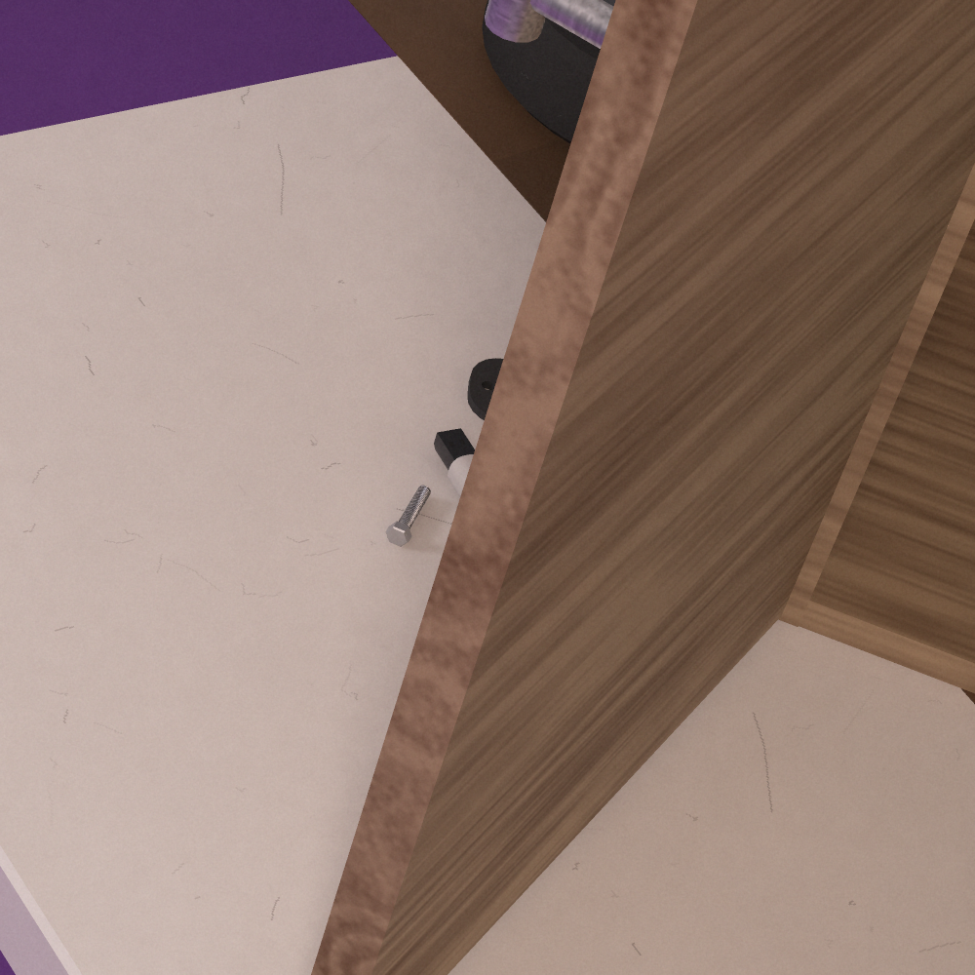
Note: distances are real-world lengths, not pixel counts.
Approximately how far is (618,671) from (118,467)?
0.632 feet

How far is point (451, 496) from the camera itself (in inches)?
34.94

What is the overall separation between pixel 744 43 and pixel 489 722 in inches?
6.91

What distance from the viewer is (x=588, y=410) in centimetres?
59.0

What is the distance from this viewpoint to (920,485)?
922mm

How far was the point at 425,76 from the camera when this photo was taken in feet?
3.39

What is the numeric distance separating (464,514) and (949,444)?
36.9 centimetres

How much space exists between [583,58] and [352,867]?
1.318 feet

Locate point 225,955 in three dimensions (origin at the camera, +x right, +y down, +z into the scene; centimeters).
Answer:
(-6.4, 11.4, 75.0)

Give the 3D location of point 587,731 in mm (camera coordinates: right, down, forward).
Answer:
(24, 59, 743)

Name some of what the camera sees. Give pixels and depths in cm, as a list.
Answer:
- bolt [408, 518]: 87.0 cm

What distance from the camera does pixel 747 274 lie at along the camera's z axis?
636 mm

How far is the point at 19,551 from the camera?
0.83 m

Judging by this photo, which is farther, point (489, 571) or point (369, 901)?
point (369, 901)

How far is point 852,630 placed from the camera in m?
0.88

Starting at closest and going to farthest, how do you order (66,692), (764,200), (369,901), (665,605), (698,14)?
(698,14) < (764,200) < (369,901) < (665,605) < (66,692)

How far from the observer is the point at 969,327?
3.230 ft

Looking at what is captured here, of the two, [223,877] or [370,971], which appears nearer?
[370,971]
